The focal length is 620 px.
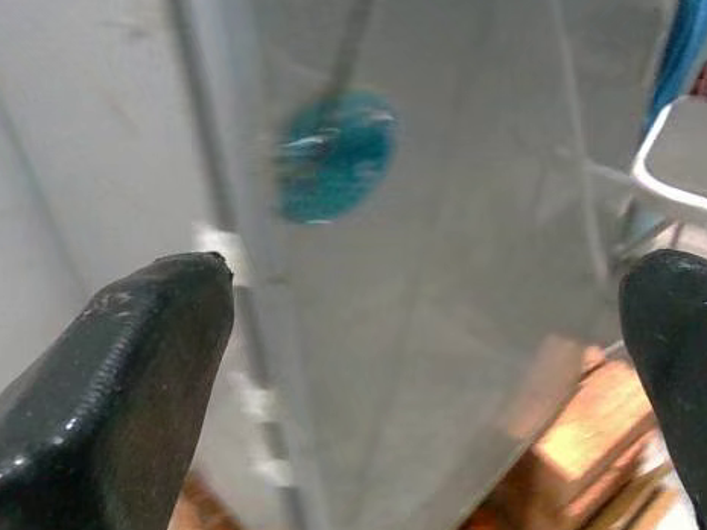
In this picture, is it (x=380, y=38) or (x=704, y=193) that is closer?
(x=380, y=38)

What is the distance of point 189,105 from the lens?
271 mm

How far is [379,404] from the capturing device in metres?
0.42

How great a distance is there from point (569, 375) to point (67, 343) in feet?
2.44

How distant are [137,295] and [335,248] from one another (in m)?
0.24

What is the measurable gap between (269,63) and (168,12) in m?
0.05

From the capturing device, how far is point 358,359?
1.240ft

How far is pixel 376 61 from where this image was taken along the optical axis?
10.76 inches

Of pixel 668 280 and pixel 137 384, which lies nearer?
pixel 137 384

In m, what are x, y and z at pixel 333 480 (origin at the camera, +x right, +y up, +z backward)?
(-0.013, -0.148, -0.430)

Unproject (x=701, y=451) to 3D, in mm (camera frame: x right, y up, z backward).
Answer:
(44, -24, -76)

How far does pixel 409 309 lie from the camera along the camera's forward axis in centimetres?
39.4

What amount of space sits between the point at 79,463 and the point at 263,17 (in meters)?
0.20

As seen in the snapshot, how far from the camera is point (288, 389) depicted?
36.6 cm

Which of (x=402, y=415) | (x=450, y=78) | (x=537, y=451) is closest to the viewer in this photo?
(x=450, y=78)

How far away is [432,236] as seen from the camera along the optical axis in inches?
14.64

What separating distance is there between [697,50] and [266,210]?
3.119ft

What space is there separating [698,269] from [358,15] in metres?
0.20

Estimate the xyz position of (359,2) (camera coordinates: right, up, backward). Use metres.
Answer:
(0.002, 0.108, -0.252)

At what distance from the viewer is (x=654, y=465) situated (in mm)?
865

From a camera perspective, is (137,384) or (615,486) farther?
(615,486)

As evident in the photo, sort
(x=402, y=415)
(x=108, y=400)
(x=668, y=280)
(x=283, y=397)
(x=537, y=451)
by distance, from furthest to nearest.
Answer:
(x=537, y=451)
(x=402, y=415)
(x=283, y=397)
(x=668, y=280)
(x=108, y=400)

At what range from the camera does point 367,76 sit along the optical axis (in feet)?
0.90
